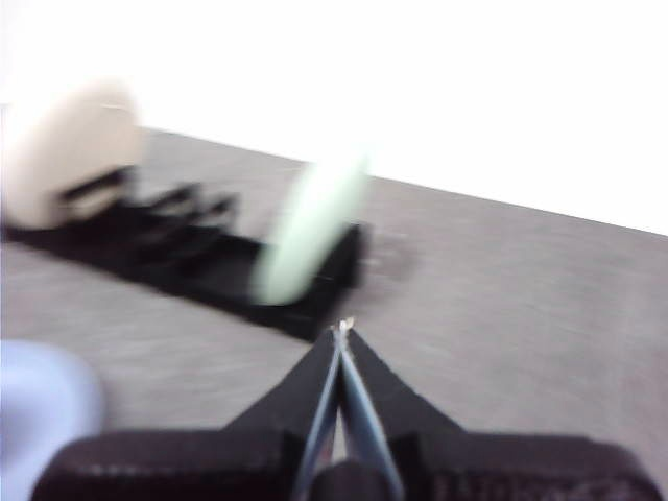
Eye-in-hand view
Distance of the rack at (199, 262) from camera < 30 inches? Yes.
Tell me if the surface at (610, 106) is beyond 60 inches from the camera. No.
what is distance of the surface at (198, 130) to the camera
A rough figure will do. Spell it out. Thirty-six inches.
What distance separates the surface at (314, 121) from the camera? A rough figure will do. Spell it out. Thirty-two inches.
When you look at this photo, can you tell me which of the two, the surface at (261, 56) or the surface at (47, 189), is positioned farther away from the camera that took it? The surface at (261, 56).
